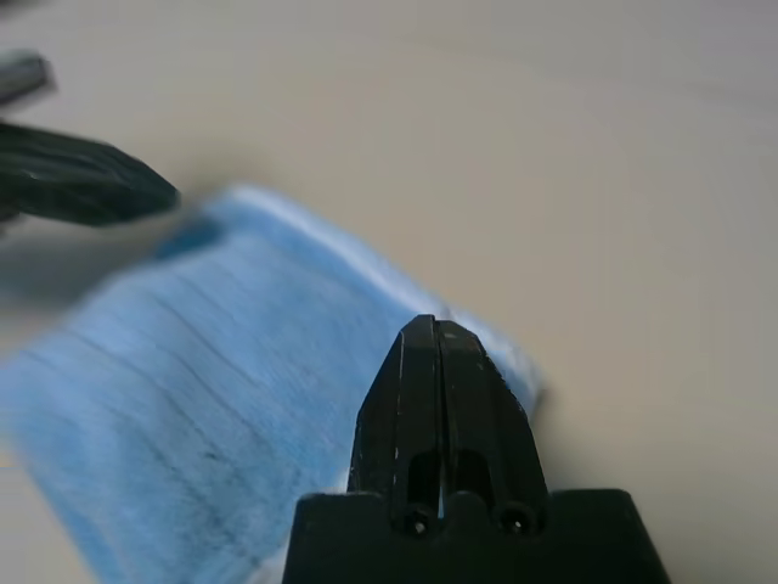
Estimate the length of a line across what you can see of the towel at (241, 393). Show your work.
Physical span ≈ 13.8 cm
Endpoints: (59, 518), (410, 279)
Apparent span = √((410 - 59)² + (518 - 279)²) = 425 px
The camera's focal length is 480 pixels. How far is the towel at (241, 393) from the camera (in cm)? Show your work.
Distance = focal length · physical span / apparent span = 480 · 13.8 / 425 = 15.6 cm
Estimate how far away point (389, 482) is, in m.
0.074
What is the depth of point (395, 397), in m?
0.092
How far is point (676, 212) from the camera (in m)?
0.225
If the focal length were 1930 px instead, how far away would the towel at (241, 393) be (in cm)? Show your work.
Distance = focal length · physical span / apparent span = 1930 · 13.8 / 425 = 62.7 cm
